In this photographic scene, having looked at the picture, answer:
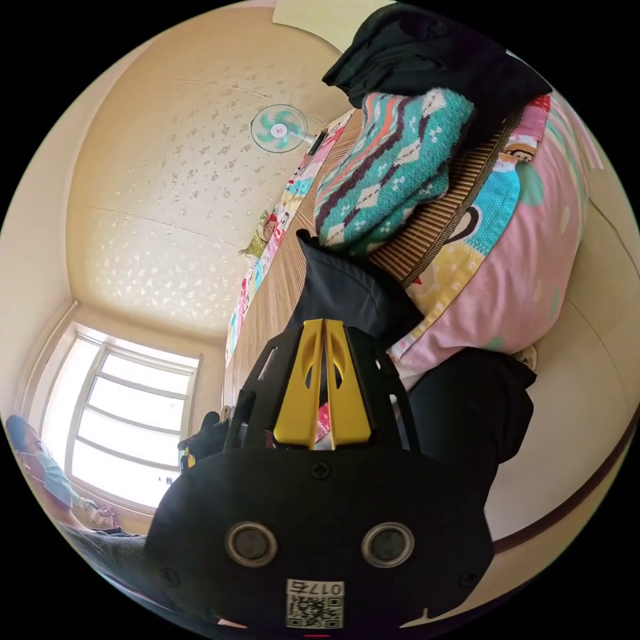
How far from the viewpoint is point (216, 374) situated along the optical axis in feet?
7.354

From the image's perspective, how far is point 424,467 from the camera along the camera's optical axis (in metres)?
0.042

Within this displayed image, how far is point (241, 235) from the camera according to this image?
172.3 centimetres

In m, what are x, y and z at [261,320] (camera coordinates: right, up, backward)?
(-0.296, 0.028, -0.961)

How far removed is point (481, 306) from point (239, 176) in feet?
6.660

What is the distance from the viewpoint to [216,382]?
2.164 m

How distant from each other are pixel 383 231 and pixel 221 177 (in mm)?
1897

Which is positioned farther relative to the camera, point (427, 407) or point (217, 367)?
point (217, 367)

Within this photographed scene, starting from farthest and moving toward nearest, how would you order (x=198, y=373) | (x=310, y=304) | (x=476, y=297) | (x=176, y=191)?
(x=198, y=373) > (x=176, y=191) > (x=310, y=304) > (x=476, y=297)

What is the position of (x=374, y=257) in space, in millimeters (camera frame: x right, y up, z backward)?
(105, 125, -322)

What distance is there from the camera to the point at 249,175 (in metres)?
1.361

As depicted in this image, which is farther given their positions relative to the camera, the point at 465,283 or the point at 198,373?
the point at 198,373

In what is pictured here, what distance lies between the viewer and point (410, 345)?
222 millimetres

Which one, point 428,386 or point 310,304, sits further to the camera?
point 310,304

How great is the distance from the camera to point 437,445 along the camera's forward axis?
166 mm

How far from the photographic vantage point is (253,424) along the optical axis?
2.43 inches

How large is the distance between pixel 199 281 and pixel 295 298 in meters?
1.895

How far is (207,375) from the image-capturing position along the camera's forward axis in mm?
2163

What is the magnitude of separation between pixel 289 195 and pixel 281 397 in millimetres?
1710

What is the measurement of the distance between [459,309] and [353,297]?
15.0 centimetres

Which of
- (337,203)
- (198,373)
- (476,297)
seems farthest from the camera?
(198,373)

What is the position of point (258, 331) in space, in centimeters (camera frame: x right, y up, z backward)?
(-30.9, -2.8, -95.6)

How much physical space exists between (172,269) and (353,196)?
2.314 meters
